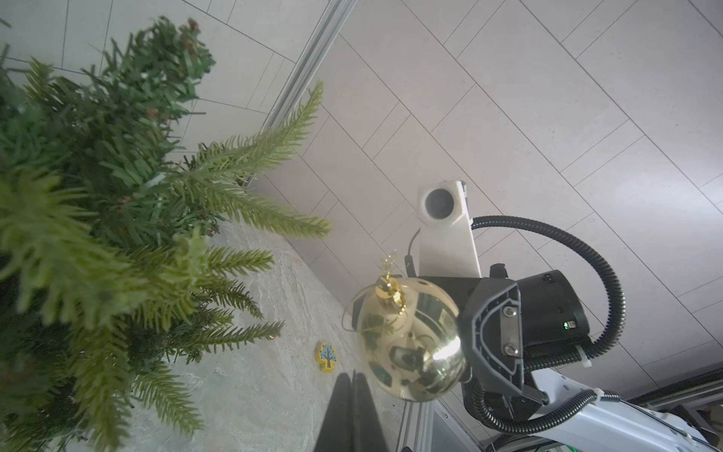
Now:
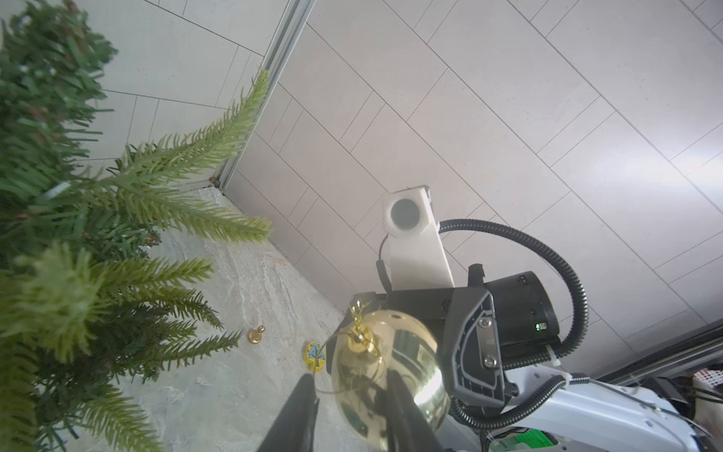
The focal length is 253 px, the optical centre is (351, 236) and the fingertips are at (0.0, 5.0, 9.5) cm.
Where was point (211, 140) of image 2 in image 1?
[271, 143]
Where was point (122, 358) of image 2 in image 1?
[171, 338]
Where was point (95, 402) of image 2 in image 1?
[146, 377]
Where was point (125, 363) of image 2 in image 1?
[175, 343]
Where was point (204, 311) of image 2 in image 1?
[245, 301]
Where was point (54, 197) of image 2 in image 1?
[153, 186]
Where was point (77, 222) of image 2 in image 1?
[155, 210]
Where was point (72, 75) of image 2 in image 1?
[181, 82]
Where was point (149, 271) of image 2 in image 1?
[217, 259]
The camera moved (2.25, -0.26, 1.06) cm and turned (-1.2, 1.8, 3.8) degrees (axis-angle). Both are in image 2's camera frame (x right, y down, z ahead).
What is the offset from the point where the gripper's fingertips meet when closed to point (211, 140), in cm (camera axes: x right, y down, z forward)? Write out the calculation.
Same point in image 1: (271, 143)
Lens distortion: small
Without the rotation = (271, 143) rotated by (1.2, -1.8, -3.8) degrees = (255, 142)
Disparity in x = 255 − 211 = 44 px
Pixels from centre = 255 − 351 = -96 px
Depth = (focal length × move right − pixels from centre × move ahead) ÷ disparity = (253 × 2.25 − (-96) × 1.06) ÷ 44 = (569.25 − (-101.76)) ÷ 44 = 671.01 ÷ 44 = 15.3 cm
Right of the camera ≈ -8.5 cm
Down from the camera ≈ -5.4 cm
From the fingertips = (right, down, depth) − fingertips = (-8.5, -5.4, 15.3) − (0.0, 5.0, 9.5) = (-8.5, -10.4, 5.8) cm
Would the fingertips close on that exact spot? no
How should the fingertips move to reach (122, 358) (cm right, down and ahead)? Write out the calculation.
Same point in image 1: (171, 338)
Lens distortion: small
Without the rotation = (171, 338) rotated by (1.2, -1.8, -3.8) degrees = (168, 346)
Disparity in x = 168 − 122 = 46 px
Pixels from centre = 168 − 351 = -183 px
Depth = (focal length × move right − pixels from centre × move ahead) ÷ disparity = (253 × 2.25 − (-183) × 1.06) ÷ 46 = (569.25 − (-193.98)) ÷ 46 = 763.23 ÷ 46 = 16.6 cm
Right of the camera ≈ -15.1 cm
Down from the camera ≈ 7.5 cm
From the fingertips = (right, down, depth) − fingertips = (-15.1, 7.5, 16.6) − (0.0, 5.0, 9.5) = (-15.1, 2.5, 7.1) cm
Would the fingertips close on that exact spot? no
